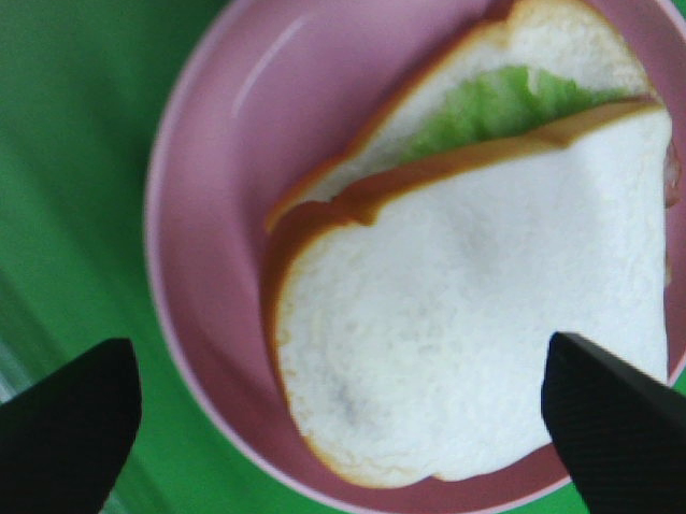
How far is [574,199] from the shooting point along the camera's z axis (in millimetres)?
165

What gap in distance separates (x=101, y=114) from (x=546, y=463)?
20.9cm

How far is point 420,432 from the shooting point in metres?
0.175

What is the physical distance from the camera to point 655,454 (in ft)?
0.279

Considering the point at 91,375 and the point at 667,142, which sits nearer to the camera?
the point at 91,375

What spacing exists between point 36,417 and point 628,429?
0.097 m

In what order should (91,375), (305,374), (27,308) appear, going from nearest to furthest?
(91,375), (305,374), (27,308)

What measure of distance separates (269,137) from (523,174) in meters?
0.083

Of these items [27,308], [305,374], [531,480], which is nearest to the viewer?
[305,374]

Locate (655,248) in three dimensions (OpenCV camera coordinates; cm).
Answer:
(10.4, -0.3, 17.9)

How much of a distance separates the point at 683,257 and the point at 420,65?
0.411ft

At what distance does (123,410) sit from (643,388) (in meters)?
0.100

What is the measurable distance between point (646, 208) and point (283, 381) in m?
0.129

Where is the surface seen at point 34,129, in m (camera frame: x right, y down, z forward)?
(-0.098, -0.041, 0.169)

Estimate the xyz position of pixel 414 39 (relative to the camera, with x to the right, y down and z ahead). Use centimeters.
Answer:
(2.4, -7.3, 17.6)

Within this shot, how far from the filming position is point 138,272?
18.9 centimetres

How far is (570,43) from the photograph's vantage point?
0.555 feet

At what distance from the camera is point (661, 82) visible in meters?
0.181

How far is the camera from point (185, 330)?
17.3 centimetres

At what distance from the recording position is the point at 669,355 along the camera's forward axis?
209 mm

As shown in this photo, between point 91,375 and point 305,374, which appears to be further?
point 305,374

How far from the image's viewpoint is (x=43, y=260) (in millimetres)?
181
